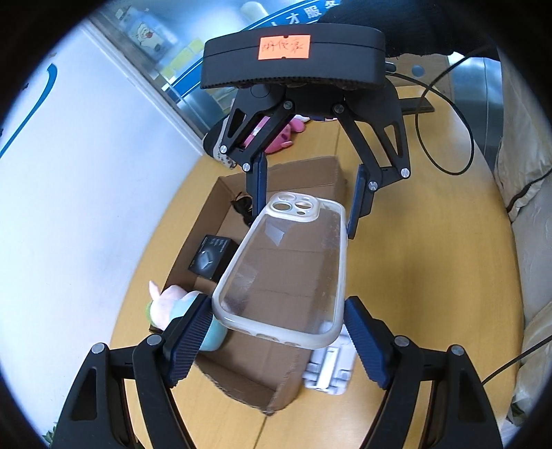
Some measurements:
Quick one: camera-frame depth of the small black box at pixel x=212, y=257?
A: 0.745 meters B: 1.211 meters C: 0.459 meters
C: 0.459 meters
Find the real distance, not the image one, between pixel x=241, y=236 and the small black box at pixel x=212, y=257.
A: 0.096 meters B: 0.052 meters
A: 0.096 meters
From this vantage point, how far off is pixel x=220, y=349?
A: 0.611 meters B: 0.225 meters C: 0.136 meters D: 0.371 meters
D: 0.371 meters
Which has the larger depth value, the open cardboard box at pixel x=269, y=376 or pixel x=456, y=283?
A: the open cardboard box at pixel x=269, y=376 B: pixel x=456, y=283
A: the open cardboard box at pixel x=269, y=376
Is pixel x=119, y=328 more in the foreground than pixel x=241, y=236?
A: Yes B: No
B: No
